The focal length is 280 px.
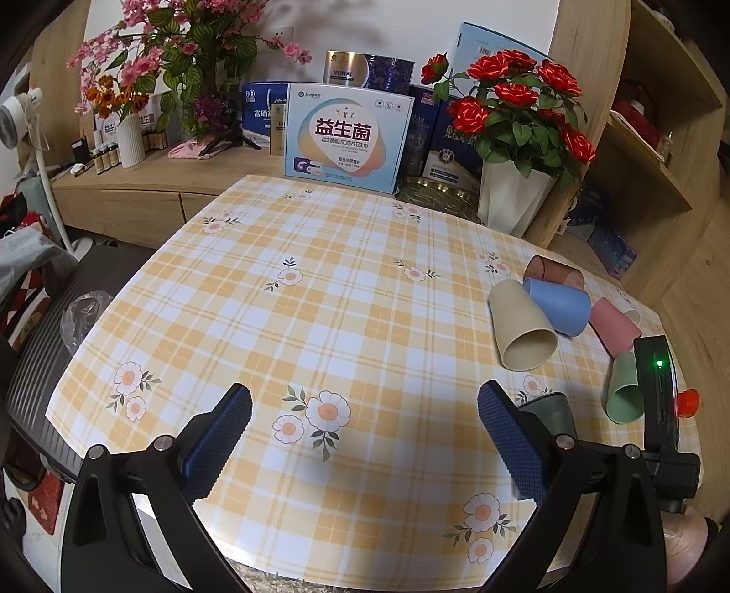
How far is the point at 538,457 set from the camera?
2.42 inches

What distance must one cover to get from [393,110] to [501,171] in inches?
10.10

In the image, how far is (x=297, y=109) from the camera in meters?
0.505

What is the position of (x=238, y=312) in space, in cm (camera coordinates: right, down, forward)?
(-14.0, 1.1, 29.5)

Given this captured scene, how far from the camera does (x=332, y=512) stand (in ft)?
0.580

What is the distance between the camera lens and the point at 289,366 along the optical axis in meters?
0.264

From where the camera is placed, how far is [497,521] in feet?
0.580

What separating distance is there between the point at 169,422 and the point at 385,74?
2.496 feet

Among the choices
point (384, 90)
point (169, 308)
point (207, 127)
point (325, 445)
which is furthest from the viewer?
point (207, 127)

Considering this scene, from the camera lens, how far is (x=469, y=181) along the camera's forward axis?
2.403 feet

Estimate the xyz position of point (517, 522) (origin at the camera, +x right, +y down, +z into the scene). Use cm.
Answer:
(14.7, 20.8, 17.5)

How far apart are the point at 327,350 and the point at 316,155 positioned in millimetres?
499

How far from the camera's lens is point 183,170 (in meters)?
0.629

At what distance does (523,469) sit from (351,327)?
9.87 inches

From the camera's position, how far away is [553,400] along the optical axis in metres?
0.206

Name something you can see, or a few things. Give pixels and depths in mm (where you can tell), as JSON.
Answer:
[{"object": "brown clear cup", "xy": [555, 274]}, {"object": "checked tablecloth", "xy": [320, 319], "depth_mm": 308}, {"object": "wooden shelf", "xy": [692, 129]}, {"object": "boxed product", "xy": [349, 137], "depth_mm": 543}]

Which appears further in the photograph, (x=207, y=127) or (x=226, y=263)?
(x=207, y=127)

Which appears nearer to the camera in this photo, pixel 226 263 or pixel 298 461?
pixel 298 461
